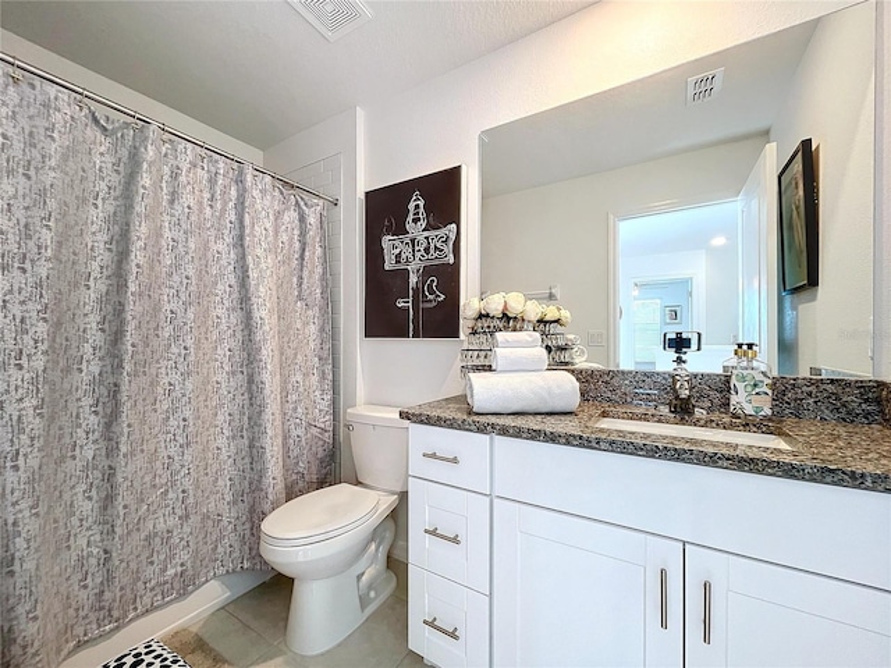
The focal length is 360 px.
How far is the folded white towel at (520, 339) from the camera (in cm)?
122.9
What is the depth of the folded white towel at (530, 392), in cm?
109.4
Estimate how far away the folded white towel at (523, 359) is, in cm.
118.4
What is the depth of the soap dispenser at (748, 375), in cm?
103.6
